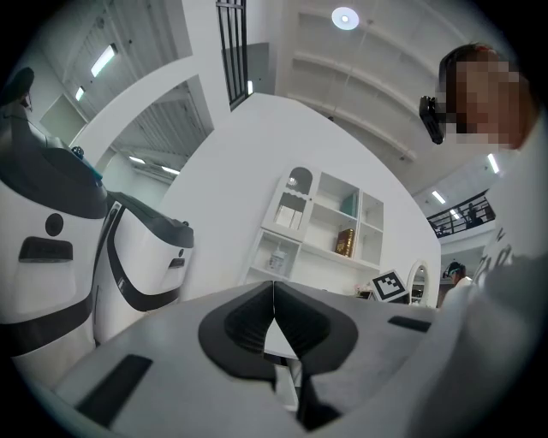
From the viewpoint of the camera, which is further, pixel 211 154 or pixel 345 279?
pixel 211 154

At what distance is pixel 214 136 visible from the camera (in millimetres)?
1449

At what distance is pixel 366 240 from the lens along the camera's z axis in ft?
3.589

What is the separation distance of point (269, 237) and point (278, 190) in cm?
35.7

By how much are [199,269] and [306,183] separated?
112.9 cm

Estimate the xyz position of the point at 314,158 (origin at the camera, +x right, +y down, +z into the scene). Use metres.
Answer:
(0.475, -0.711, 1.389)

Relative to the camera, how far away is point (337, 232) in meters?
1.145

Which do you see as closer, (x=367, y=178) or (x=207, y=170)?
(x=207, y=170)

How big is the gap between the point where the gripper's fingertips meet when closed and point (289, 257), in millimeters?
802

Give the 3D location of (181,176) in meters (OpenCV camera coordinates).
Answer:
(-1.039, -0.483, 1.233)

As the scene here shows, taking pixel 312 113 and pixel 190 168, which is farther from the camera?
pixel 312 113

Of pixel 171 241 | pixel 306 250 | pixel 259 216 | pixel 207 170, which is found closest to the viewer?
pixel 171 241

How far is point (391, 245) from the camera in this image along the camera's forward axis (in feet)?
3.738

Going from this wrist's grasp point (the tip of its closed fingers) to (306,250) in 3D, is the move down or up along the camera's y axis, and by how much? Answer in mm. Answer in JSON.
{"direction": "down", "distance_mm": 199}

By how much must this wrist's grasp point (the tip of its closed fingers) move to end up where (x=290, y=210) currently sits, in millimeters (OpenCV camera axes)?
(113, -122, 810)

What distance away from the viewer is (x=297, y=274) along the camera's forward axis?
102.0 centimetres

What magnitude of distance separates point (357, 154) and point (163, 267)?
230.8 cm

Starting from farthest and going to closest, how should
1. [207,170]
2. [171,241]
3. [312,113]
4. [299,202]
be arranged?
[312,113] > [207,170] > [299,202] > [171,241]

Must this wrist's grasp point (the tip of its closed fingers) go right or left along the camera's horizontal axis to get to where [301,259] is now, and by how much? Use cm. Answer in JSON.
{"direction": "right", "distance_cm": 23.0}

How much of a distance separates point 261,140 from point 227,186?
2.453 feet

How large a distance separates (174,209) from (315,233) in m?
1.392

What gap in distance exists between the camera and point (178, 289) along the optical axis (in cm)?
71.0

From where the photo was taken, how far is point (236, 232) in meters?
1.076

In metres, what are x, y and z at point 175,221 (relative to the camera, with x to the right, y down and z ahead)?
(-0.560, 0.014, 0.631)

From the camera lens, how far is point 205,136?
1.658 metres

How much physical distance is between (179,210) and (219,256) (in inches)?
24.89

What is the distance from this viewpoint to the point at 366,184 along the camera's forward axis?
135.0 centimetres
